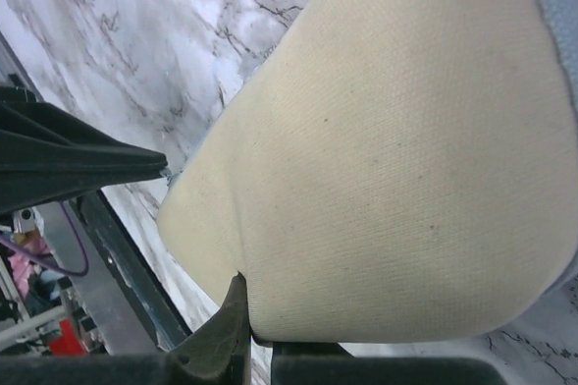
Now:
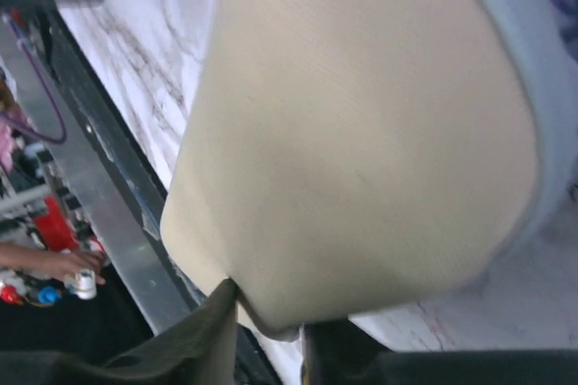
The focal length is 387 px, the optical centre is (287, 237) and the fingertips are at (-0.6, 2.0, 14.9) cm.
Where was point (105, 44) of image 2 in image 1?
[129, 199]
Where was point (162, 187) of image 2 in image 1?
[175, 308]
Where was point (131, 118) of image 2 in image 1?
[149, 253]
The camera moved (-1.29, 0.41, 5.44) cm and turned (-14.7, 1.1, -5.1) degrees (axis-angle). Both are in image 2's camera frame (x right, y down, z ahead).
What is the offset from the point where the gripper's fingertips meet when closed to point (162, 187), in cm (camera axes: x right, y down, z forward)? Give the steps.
In image 1: (175, 308)
Lens distortion: small, but the point shifts too little to triangulate reliably
Depth by eye ≈ 34.2 cm
Right of the camera = (x − centre x) × depth ÷ focal length = (162 − 287) × 34.2 ÷ 387 = -11.0 cm
Down from the camera = (y − centre y) × depth ÷ focal length = (187 − 237) × 34.2 ÷ 387 = -4.4 cm
Offset = (right, down, depth) − fingertips = (-11.0, -4.4, 34.2) − (-0.6, 2.0, 14.9) = (-10.4, -6.4, 19.3) cm
Would closing now pinch that exact spot? no
